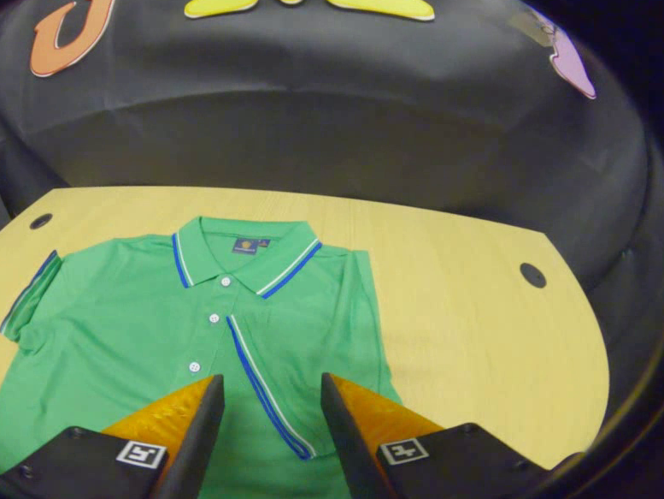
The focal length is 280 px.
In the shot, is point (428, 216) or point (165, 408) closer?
point (165, 408)

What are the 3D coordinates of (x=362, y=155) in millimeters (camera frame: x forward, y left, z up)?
(391, -52, 159)

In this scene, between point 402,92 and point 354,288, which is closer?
point 354,288

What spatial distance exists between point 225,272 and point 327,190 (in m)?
0.243

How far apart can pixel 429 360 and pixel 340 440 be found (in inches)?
6.03

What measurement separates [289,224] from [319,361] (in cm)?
20.7

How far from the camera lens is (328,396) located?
128 millimetres

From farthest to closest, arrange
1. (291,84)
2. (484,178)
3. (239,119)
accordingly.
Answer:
(484,178)
(239,119)
(291,84)

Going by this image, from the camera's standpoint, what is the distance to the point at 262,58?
27.6cm

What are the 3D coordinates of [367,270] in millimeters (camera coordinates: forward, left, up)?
(311, -42, -27)

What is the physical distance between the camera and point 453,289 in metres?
0.304

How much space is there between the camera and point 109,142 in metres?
0.336

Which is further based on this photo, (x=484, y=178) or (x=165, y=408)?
(x=484, y=178)

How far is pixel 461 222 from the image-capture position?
0.444 metres

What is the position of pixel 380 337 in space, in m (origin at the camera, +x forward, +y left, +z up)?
(0.235, -0.047, -0.088)

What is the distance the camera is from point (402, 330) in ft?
0.814

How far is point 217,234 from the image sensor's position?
1.070 feet

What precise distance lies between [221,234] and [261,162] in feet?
0.506

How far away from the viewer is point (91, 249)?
26.2cm

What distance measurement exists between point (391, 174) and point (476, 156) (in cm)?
15.3

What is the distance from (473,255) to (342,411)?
0.342m

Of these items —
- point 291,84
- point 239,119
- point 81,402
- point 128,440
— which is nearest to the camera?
point 128,440

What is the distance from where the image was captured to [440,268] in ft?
1.095
